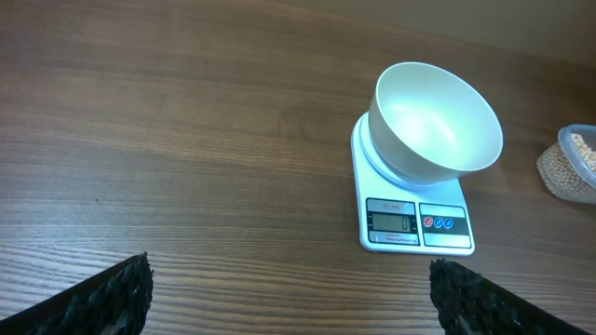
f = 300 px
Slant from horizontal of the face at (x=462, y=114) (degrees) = 67
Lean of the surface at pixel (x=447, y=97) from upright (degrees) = 22
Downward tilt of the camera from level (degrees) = 57
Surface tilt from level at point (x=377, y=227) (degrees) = 7
